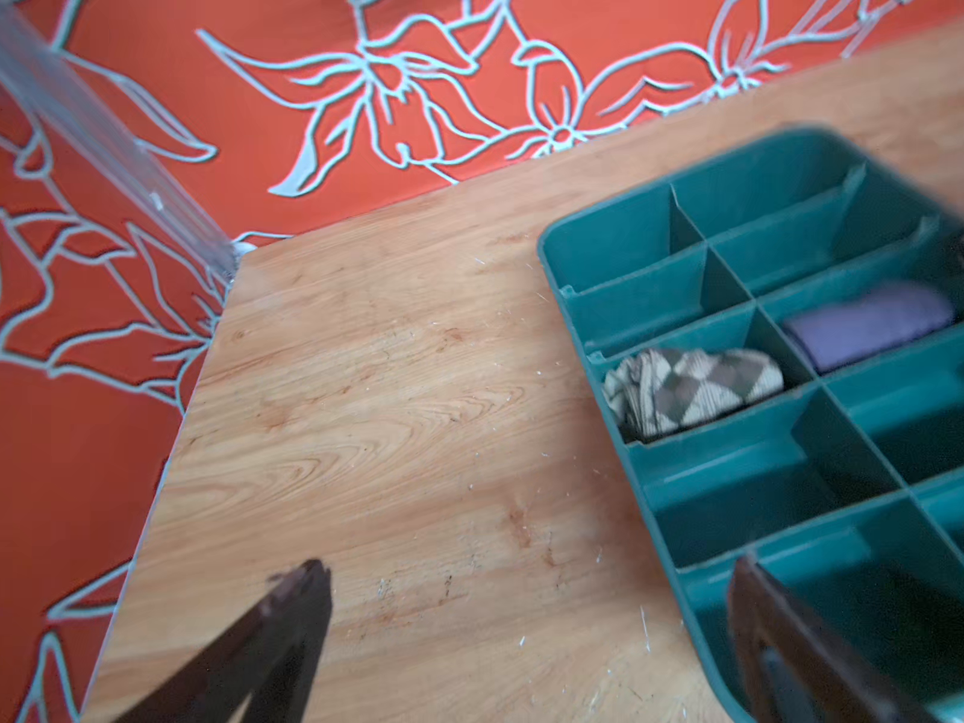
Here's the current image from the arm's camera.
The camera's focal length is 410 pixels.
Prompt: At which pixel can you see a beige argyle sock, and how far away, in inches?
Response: [686, 387], 10 inches

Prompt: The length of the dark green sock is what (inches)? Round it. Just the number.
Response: no dark green sock in view

